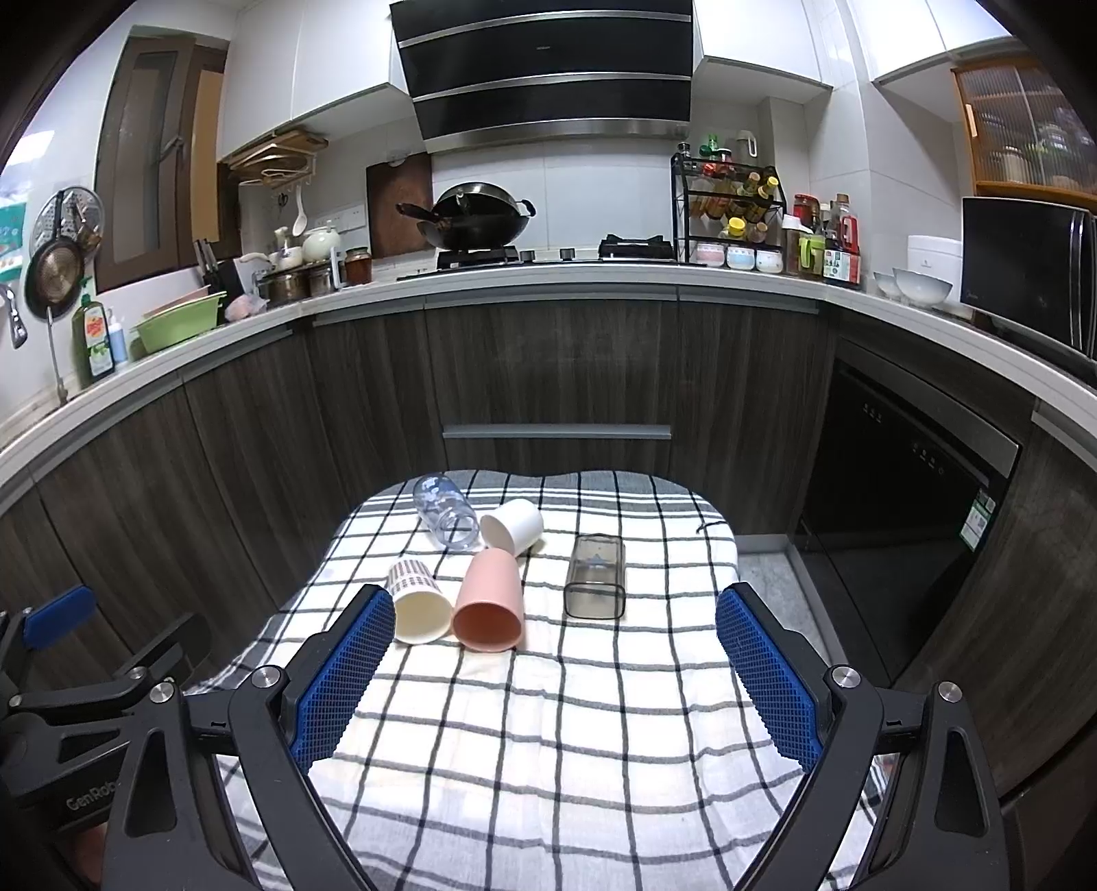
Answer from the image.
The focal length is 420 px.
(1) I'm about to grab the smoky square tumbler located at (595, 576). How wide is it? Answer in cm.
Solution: About 7.2 cm.
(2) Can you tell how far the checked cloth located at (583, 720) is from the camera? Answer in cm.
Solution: Close to 33.3 cm.
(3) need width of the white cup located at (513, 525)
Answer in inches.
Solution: Just about 3.5 in.
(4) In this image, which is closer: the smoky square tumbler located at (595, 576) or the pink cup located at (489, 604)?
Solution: The pink cup is nearer the lens.
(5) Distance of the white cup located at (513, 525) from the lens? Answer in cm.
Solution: I'd say 51.4 cm.
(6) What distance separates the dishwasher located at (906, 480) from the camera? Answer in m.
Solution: I'd say 0.558 m.
